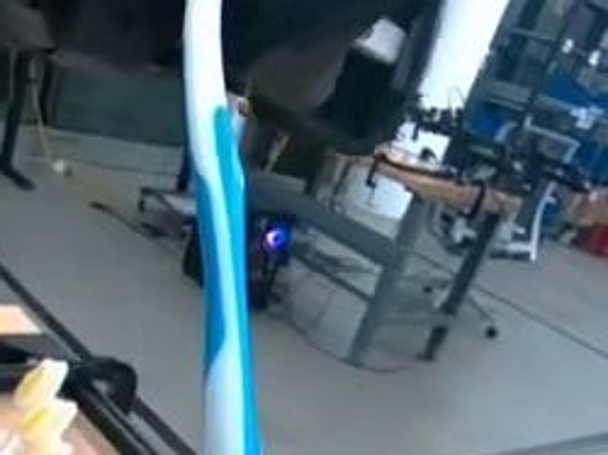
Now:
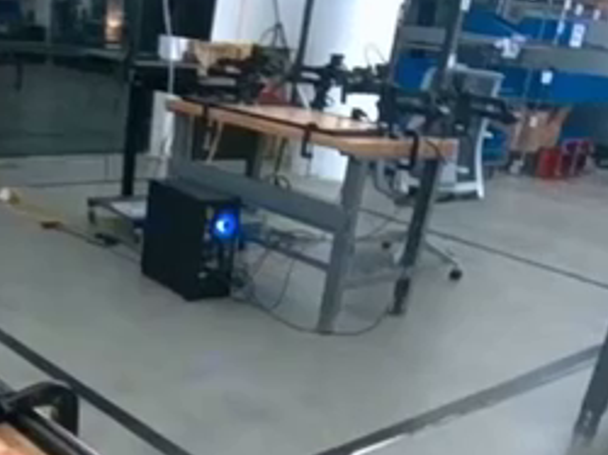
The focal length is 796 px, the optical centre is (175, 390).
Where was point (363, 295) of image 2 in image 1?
[398, 335]
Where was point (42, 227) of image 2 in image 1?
[91, 206]
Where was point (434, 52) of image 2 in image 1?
[509, 108]
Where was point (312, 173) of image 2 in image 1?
[372, 204]
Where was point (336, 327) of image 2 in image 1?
[366, 361]
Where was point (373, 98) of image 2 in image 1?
[445, 141]
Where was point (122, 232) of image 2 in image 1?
[170, 226]
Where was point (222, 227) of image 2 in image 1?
[271, 239]
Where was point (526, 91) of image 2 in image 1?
[592, 164]
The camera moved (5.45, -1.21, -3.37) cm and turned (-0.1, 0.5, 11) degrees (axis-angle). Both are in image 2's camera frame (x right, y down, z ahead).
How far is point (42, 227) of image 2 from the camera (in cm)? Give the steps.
Same point in image 1: (91, 206)
Lens distortion: small
With the camera's turn undone = (91, 206) rotated by (0.1, -0.5, -11) degrees = (50, 224)
Disparity in x = 50 - 42 = 8 px, too small to triangulate
Depth ~ 465.9 cm
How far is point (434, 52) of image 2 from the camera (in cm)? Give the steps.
Same point in image 1: (509, 108)
Lens distortion: small
With the camera's turn undone = (509, 108) rotated by (0.1, -0.5, -11) degrees = (441, 50)
Disparity in x = 441 - 434 = 7 px, too small to triangulate
Depth ~ 520.2 cm
